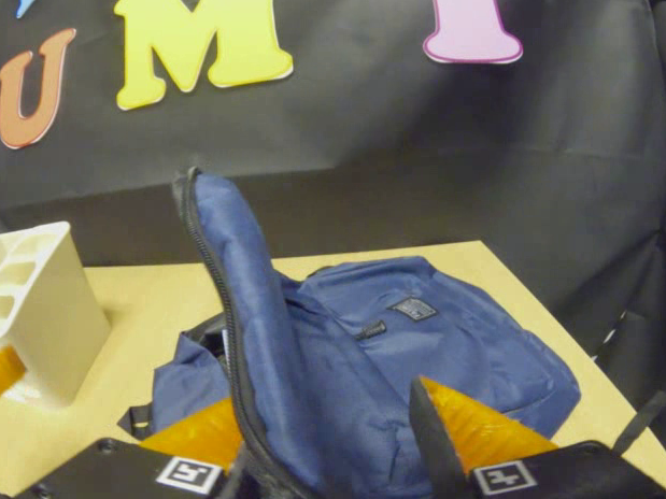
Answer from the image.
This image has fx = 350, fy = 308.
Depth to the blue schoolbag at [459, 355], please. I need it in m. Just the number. 0.308
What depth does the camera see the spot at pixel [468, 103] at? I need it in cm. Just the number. 48.7
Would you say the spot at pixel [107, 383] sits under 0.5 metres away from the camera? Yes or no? Yes
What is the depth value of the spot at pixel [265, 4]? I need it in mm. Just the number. 451
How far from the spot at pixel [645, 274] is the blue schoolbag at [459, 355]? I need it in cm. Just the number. 56.6
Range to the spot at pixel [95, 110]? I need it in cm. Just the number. 54.0
